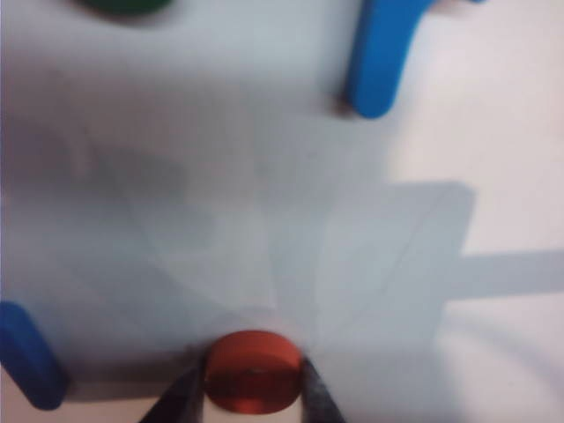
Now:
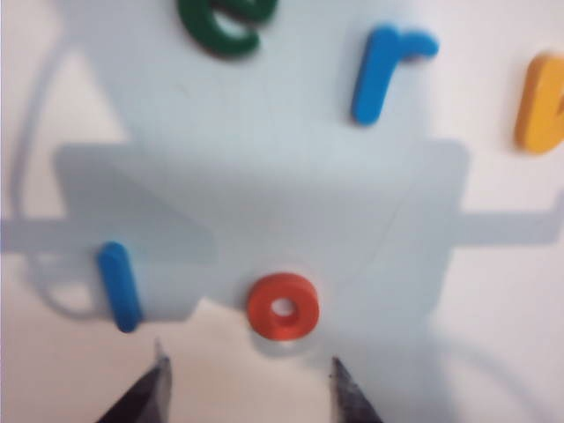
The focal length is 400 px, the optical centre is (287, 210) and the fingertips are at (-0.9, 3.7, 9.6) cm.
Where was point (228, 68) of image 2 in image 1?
[134, 33]
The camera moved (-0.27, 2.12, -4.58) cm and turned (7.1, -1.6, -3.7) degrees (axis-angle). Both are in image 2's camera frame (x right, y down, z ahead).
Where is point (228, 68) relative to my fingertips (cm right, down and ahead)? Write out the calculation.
Match in image 1: (134, 33)
Lens distortion: small
Without the rotation = (134, 33) rotated by (-7.1, 1.6, 3.7) degrees = (163, 82)
Shift in x = 163 − 228 = -65 px
Pixels from centre = 163 − 287 = -124 px
Depth = (focal length × move right − pixels from centre × move ahead) ÷ shift = (400 × (-0.27) − (-124) × (-4.58)) ÷ (-65) = (-108 − 567.92) ÷ (-65) = -675.92 ÷ (-65) = 10.4 cm
Right of the camera = (x − centre x) × depth ÷ focal length = (228 − 287) × 10.4 ÷ 400 = -1.5 cm
Down from the camera = (y − centre y) × depth ÷ focal length = (68 − 210) × 10.4 ÷ 400 = -3.7 cm
From the fingertips = (right, down, depth) − fingertips = (-1.5, -3.7, 10.4) − (-0.9, 3.7, 9.6) = (-0.6, -7.4, 0.8) cm
Would the fingertips close on that exact spot? no
